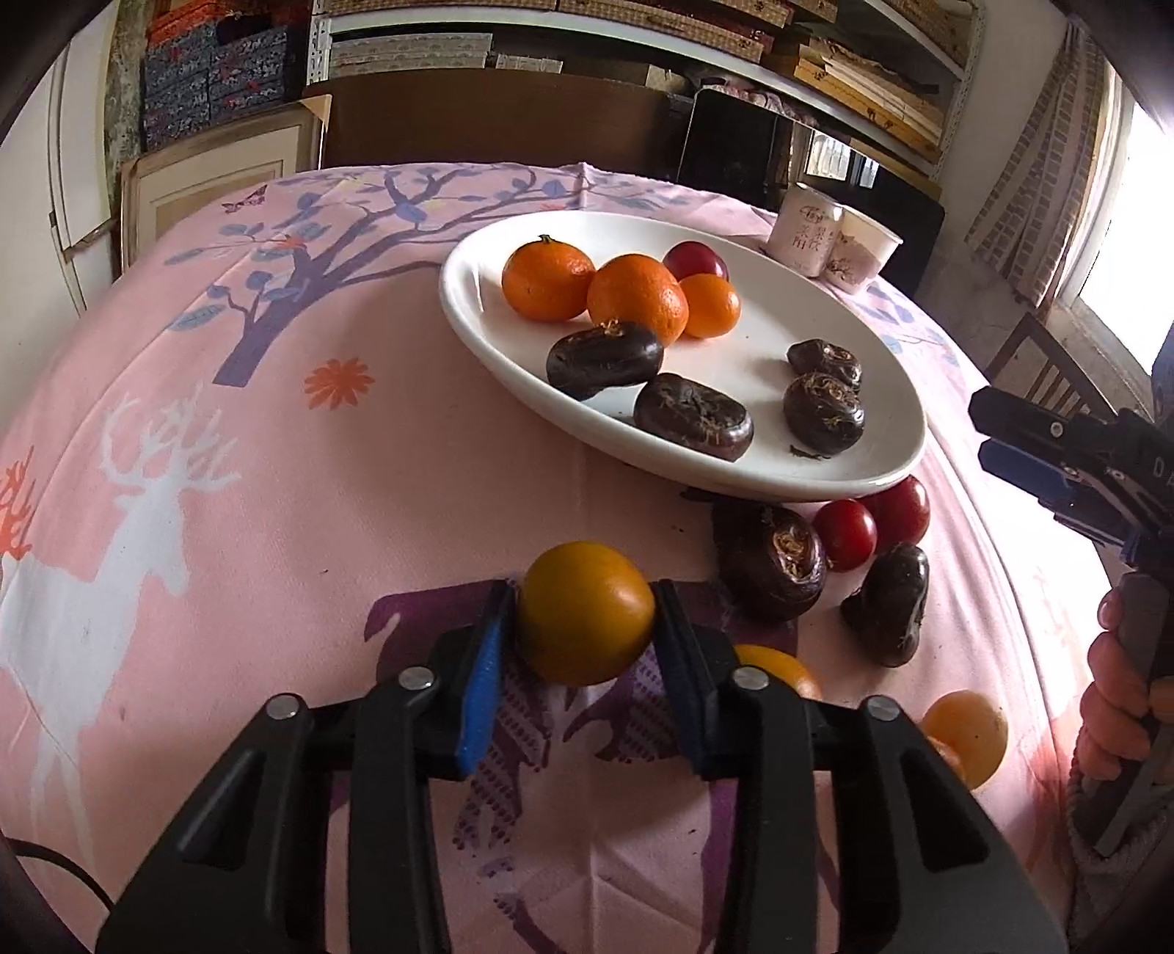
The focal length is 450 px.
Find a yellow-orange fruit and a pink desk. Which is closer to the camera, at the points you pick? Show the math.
Yellow-orange fruit: at (585, 613), depth ≈ 9.9 cm
Pink desk: at (294, 478), depth ≈ 14.0 cm
Compare the depths: 9.9 < 14.0
Closer to the camera: yellow-orange fruit
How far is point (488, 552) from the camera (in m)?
0.139
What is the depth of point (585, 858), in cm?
8.6
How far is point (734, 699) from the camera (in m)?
0.073
